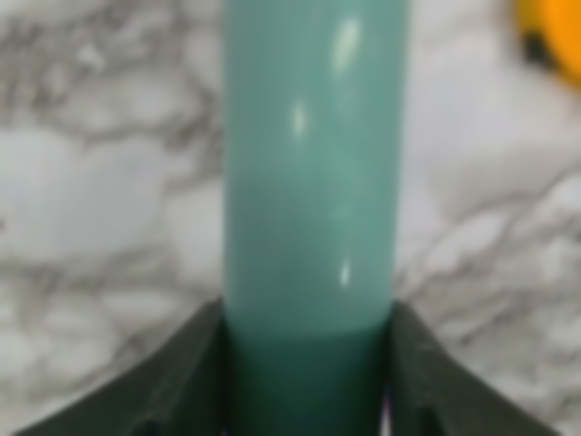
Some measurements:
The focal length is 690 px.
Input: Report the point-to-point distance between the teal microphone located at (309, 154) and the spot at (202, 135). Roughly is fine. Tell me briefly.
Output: About 111 mm apart.
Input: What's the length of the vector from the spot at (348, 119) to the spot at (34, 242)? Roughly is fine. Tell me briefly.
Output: The distance is about 136 mm.
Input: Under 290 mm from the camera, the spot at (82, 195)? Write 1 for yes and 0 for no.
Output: 1
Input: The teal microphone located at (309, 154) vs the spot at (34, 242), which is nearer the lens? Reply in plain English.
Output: The teal microphone located at (309, 154), by the look of it.
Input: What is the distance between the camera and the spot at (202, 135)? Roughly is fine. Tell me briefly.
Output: Its depth is about 220 mm.
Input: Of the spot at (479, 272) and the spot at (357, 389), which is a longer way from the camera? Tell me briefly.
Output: The spot at (479, 272) is the farther one.
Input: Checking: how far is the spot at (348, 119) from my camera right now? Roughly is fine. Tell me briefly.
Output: 115 mm, roughly.
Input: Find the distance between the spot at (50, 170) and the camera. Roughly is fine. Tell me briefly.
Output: It's roughly 214 mm from the lens.
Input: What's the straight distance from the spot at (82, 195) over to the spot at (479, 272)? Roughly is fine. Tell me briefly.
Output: I'd say 139 mm.
